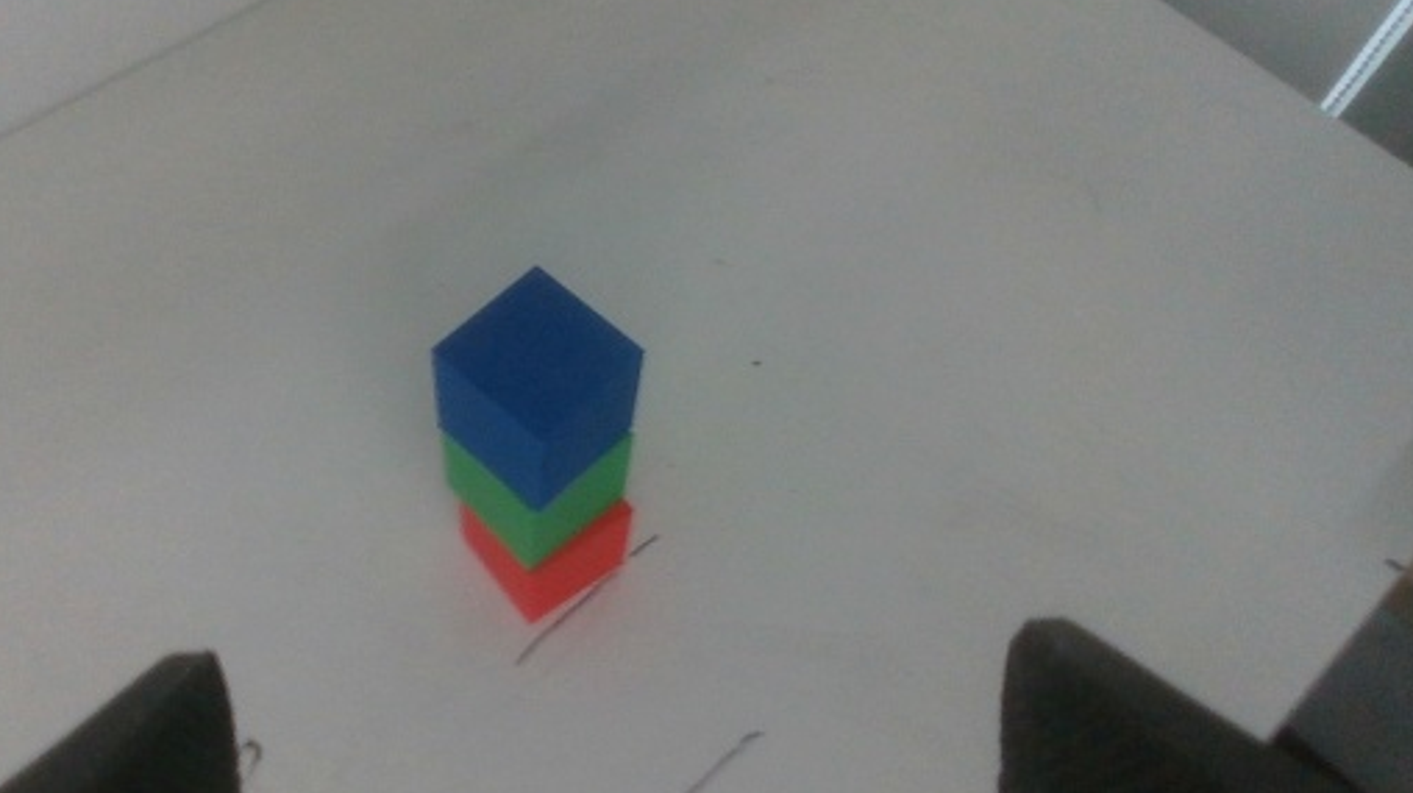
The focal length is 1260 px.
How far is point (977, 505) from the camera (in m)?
0.555
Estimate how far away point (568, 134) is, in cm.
66.6
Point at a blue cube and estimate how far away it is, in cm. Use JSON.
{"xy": [535, 365], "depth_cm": 39.8}
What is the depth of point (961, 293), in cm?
61.7
